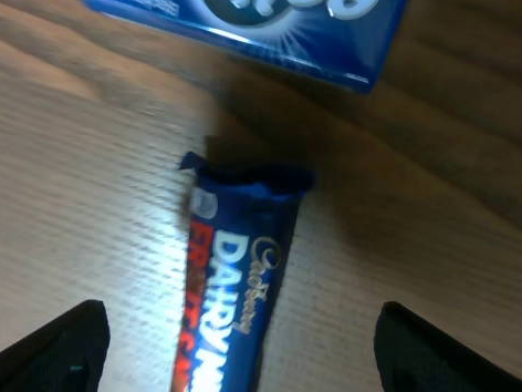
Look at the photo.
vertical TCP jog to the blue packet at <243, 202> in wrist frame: up 2.5 cm
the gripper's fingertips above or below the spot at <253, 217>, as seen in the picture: below
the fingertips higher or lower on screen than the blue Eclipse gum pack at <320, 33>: lower
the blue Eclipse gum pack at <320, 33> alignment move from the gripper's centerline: right 2.0 cm, then up 6.9 cm
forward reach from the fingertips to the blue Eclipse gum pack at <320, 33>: 2.1 cm
